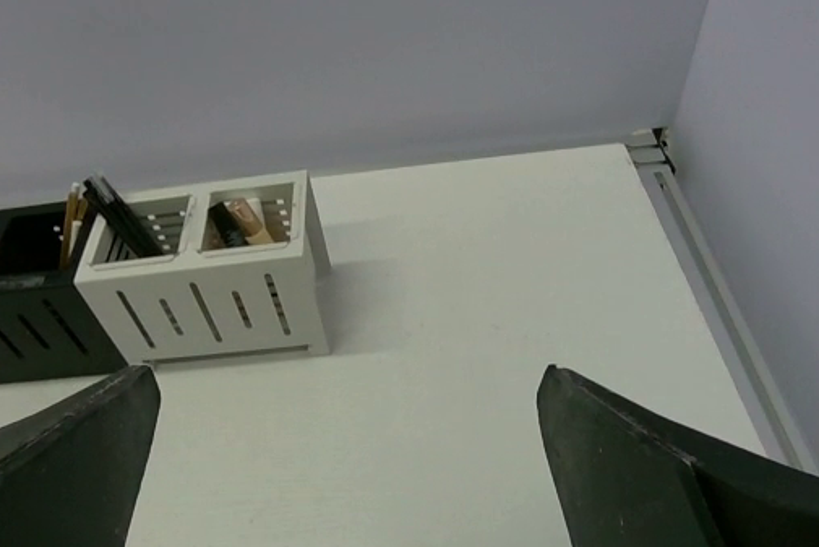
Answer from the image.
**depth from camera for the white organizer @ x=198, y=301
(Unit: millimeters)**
Roughly 524 mm.

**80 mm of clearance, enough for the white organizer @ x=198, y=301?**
No.

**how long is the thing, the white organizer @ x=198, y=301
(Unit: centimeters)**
Roughly 23.1 cm.

